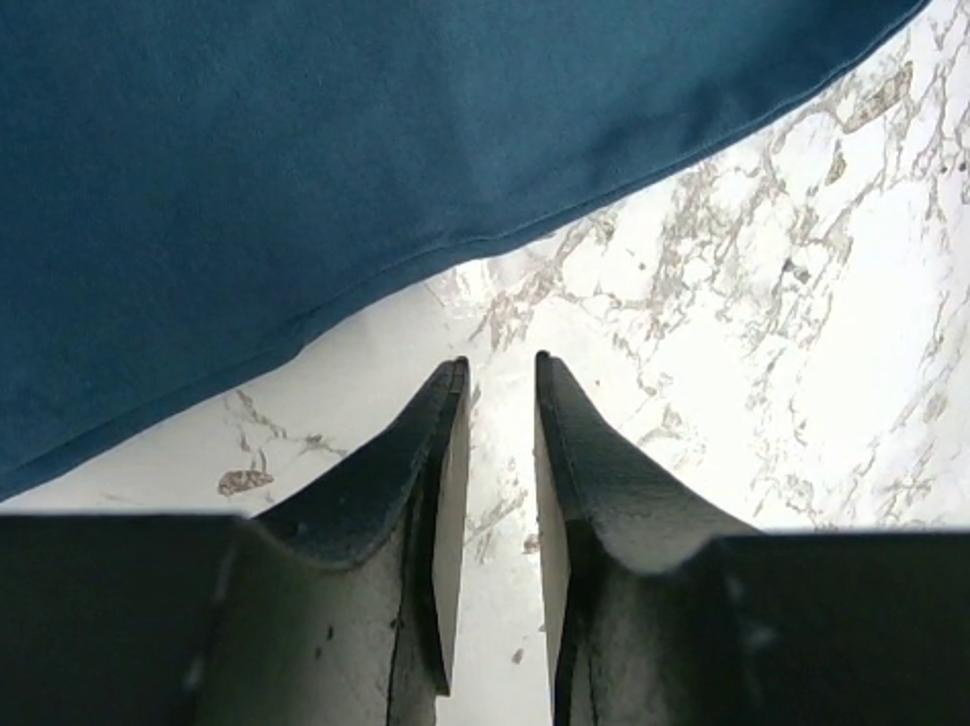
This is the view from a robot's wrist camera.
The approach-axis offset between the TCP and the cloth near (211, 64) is 3 cm.
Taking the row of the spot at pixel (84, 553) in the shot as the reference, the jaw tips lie above it.
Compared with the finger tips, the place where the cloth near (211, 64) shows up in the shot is higher.
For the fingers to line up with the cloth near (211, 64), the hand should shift 5 cm to the left.
